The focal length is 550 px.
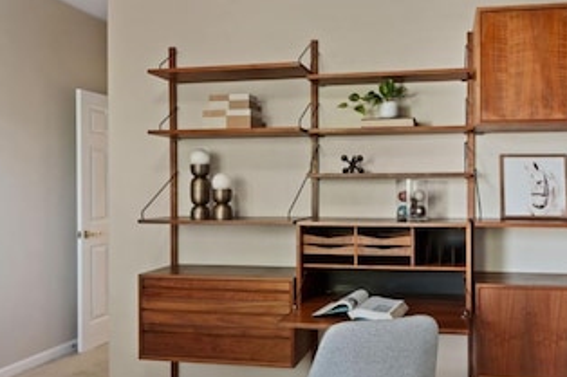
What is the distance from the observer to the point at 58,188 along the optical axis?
14.4ft

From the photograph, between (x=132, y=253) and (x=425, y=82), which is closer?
(x=425, y=82)

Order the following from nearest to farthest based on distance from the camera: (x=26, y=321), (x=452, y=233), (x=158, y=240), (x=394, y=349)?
(x=394, y=349) < (x=452, y=233) < (x=158, y=240) < (x=26, y=321)

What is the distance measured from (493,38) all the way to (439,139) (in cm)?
61

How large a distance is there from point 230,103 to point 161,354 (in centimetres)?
134

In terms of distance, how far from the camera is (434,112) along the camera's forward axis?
9.14ft

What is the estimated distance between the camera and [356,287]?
2914mm

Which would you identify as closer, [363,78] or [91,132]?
[363,78]

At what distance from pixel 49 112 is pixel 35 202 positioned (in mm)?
684

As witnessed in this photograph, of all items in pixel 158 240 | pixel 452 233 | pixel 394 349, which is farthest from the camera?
pixel 158 240

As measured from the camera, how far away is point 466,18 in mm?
2753

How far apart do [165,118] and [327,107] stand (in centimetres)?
96

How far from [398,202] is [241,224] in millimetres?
821

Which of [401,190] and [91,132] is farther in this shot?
[91,132]

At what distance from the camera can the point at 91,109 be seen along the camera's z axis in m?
4.50

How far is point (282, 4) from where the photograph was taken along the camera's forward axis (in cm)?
306

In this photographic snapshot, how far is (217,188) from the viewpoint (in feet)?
9.84

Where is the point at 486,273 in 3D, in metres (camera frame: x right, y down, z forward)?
(1.04, 0.43, 2.68)

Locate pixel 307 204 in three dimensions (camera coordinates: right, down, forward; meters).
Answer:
(0.15, 0.09, 3.01)

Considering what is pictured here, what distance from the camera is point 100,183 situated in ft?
14.8

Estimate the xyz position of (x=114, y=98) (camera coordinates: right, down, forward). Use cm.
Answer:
(-97, -53, 334)

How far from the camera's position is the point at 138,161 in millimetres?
3307

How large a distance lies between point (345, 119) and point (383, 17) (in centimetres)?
58
